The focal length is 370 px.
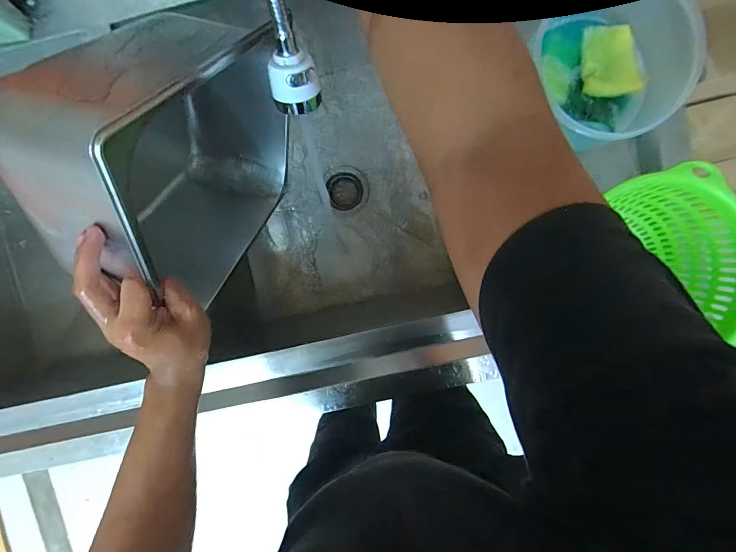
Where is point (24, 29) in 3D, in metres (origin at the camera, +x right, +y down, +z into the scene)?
(-0.483, -0.347, 0.517)

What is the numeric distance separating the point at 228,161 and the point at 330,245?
0.310m

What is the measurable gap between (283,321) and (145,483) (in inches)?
19.41

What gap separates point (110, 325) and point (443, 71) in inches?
12.68

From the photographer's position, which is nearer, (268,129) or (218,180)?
(268,129)

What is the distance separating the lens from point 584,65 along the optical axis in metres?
0.448

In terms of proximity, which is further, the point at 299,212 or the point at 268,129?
the point at 299,212

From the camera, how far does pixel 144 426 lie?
344 millimetres

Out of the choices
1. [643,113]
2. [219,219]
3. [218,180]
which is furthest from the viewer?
[219,219]

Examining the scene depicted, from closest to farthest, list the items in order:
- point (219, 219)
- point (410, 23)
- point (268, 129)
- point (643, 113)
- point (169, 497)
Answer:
point (410, 23)
point (169, 497)
point (643, 113)
point (268, 129)
point (219, 219)

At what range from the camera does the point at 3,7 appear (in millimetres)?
477

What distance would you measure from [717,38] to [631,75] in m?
0.270

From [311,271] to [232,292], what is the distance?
0.585ft

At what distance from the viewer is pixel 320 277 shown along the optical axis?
2.732 ft

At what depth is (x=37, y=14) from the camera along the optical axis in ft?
1.719

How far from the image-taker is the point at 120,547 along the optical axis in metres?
0.310

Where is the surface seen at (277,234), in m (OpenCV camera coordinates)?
(-0.203, -0.093, 0.827)

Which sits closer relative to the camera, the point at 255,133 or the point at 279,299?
the point at 255,133

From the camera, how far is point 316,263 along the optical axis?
32.84 inches

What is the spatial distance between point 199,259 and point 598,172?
67.4 cm

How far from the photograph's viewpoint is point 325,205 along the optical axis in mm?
831

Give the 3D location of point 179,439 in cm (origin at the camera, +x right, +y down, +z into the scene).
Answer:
(-17.7, 15.4, 34.5)

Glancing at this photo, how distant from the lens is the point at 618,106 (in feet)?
1.480
